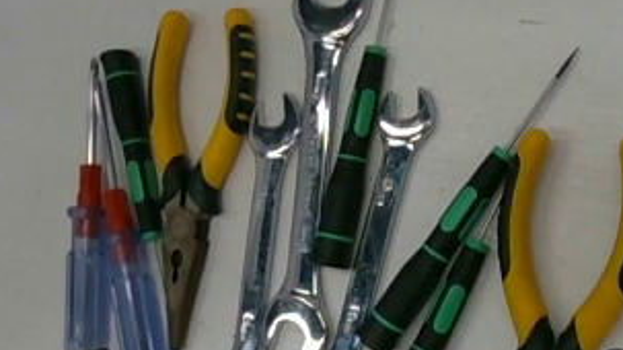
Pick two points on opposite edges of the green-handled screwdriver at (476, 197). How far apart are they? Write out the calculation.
Real size ≈ 14.7 cm
Edge pixels: (369, 348), (579, 54)
Size in pixels = sqrt((579 - 369)^2 + (348 - 54)^2) = 361 px
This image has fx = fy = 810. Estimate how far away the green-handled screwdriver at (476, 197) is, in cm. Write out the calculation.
Depth = focal length * real size / size in pixels = 810 * 14.7 / 361 = 33.0 cm
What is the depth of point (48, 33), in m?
0.45
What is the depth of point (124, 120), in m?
0.41
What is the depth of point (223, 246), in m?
0.39
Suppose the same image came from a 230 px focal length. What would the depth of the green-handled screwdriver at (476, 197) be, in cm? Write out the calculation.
Depth = focal length * real size / size in pixels = 230 * 14.7 / 361 = 9.4 cm
